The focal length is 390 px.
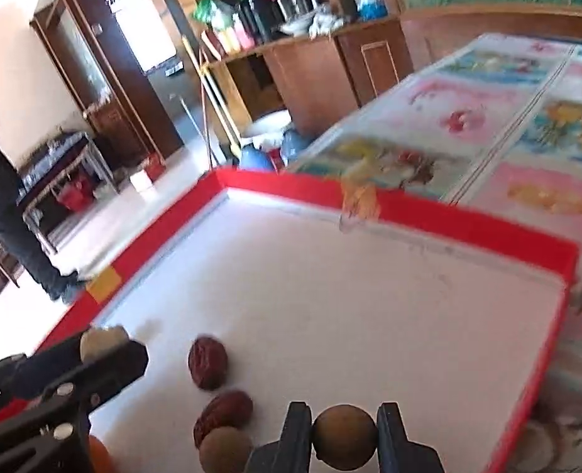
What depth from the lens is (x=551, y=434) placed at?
102 mm

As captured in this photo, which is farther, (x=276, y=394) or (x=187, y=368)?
(x=187, y=368)

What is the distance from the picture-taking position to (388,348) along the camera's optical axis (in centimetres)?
15.6

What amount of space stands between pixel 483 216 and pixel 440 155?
12.6 cm

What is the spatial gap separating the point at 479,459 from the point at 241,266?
0.17 metres

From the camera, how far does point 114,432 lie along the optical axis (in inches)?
6.76

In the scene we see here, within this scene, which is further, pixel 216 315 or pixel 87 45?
pixel 87 45

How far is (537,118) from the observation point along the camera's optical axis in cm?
27.4

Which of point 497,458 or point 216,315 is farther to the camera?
point 216,315

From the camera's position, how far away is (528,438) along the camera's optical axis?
0.11 meters

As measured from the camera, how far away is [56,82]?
375.8cm

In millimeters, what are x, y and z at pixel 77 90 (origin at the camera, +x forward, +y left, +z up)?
(3803, 2491, 1805)

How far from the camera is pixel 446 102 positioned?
1.131ft

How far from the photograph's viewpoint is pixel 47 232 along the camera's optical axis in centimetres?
342.9

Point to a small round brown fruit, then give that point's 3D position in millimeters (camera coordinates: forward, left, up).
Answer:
(345, 437), at (97, -14, -56)

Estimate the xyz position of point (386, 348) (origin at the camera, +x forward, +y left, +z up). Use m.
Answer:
(0.156, -0.040, -0.047)

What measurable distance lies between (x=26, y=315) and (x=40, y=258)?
0.67 metres

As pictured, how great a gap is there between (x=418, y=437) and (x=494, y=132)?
253 millimetres
